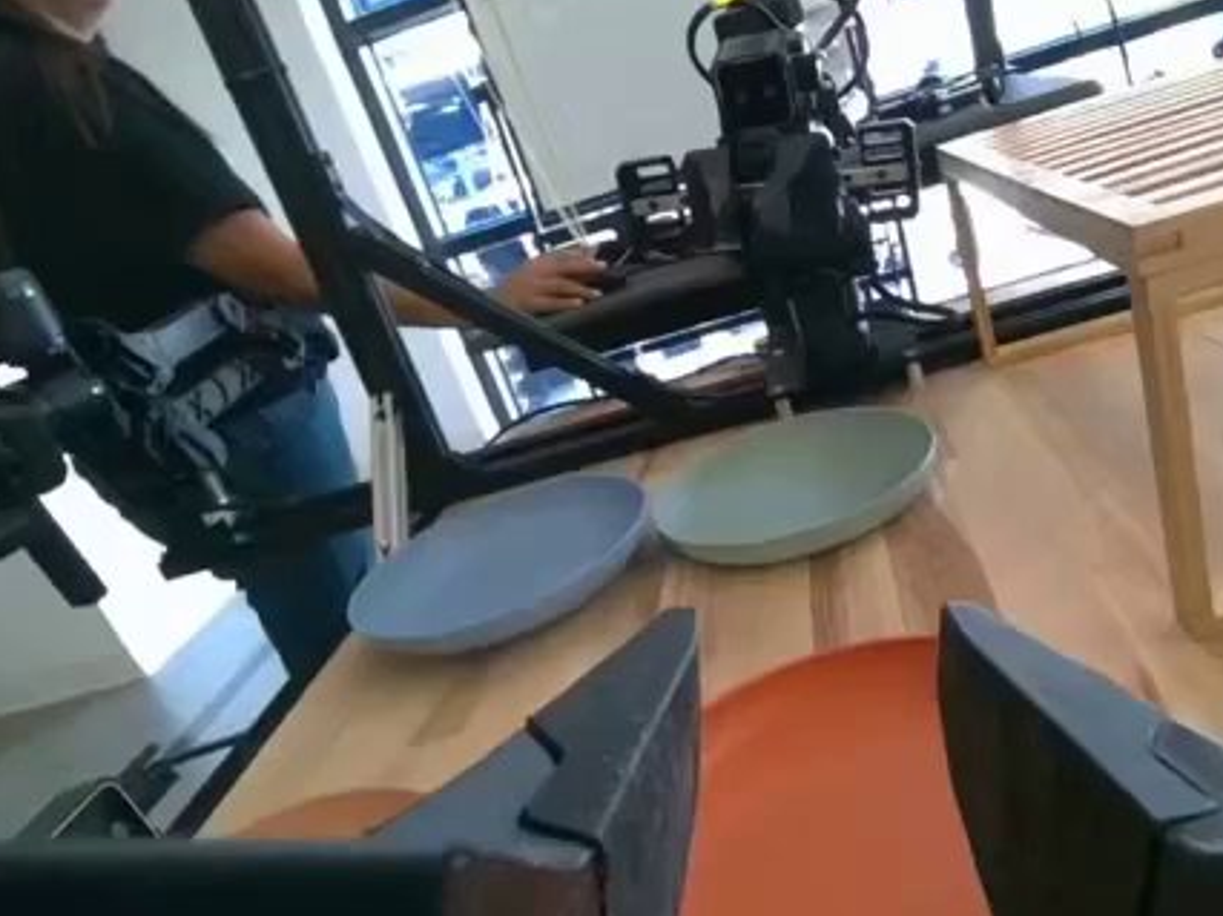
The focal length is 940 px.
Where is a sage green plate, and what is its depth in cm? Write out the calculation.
Pixel: (822, 472)
Edge pixels: (659, 522), (934, 453)
Apparent size = √((934 − 659)² + (522 − 453)²) = 284 px
Physical size ≈ 17.8 cm
Depth = focal length × physical size / apparent size = 940 × 17.8 / 284 = 58.9 cm
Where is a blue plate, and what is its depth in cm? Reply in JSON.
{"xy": [523, 552], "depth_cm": 64.7}
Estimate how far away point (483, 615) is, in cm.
57.5
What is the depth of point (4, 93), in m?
0.86
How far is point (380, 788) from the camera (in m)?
0.44
